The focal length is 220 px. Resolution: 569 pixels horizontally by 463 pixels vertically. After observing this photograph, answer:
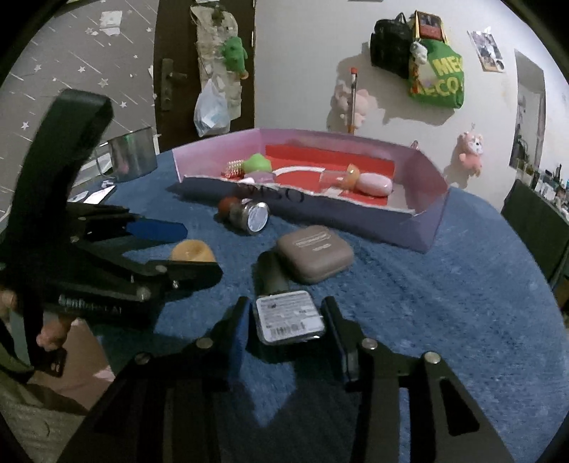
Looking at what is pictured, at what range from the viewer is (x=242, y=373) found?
0.318 feet

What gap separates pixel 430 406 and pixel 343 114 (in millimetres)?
1293

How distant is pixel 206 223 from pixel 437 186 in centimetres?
23.9

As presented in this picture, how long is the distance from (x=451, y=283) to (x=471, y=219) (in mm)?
196

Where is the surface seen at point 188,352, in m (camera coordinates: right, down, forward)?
(-0.036, 0.039, 0.069)

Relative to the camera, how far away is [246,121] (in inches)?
50.09

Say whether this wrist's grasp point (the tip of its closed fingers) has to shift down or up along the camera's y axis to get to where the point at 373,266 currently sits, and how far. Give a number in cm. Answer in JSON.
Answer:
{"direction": "up", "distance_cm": 2.2}

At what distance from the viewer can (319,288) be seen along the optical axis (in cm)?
14.5

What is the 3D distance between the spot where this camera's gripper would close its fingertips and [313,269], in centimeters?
3.0

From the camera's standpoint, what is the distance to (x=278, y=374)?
0.097m

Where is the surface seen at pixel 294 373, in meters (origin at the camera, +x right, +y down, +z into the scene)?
(0.005, 0.064, 0.098)

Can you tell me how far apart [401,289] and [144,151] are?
0.528 metres

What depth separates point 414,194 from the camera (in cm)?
28.5

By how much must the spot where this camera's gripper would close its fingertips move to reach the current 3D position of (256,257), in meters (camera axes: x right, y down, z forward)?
(-0.024, -0.029, 0.044)

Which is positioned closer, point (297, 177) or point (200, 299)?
point (200, 299)

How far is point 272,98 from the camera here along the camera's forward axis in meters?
1.203

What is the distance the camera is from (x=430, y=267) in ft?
0.525

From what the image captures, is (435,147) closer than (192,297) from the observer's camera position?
No

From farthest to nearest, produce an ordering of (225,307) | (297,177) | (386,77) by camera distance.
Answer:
(386,77) → (297,177) → (225,307)

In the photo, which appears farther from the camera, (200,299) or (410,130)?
(410,130)

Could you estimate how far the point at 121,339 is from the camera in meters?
0.102

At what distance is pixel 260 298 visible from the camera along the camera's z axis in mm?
112

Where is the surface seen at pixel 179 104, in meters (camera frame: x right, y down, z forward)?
(-0.482, -0.653, 0.760)

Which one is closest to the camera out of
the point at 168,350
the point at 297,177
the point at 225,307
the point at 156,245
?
the point at 168,350

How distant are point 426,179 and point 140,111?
0.898 metres

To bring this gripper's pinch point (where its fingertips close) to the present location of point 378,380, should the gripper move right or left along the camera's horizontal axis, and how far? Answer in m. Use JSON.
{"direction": "right", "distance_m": 0.029}

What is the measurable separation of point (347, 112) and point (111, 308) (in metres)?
1.278
